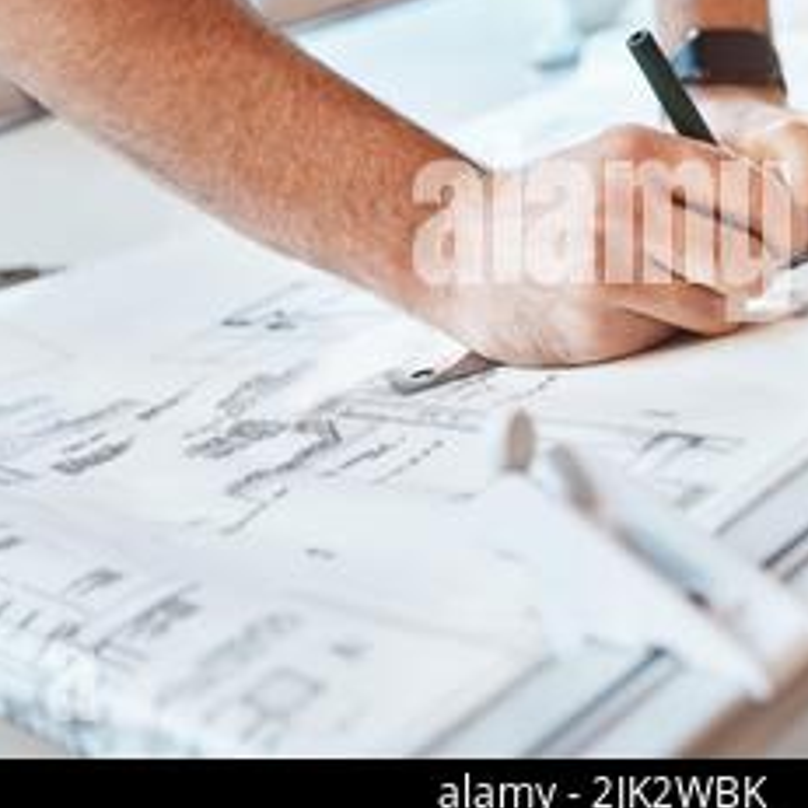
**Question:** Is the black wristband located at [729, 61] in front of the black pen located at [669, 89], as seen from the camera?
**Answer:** No

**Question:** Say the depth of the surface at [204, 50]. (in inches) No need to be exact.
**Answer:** Close to 40 in.

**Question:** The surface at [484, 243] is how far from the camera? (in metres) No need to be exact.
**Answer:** Maybe 0.99 m.

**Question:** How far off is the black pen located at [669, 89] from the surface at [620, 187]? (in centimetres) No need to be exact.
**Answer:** Around 14 cm.

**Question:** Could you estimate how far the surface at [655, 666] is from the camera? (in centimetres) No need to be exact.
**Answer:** Maybe 77 cm.

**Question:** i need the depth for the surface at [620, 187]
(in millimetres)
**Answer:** The depth is 964 mm.

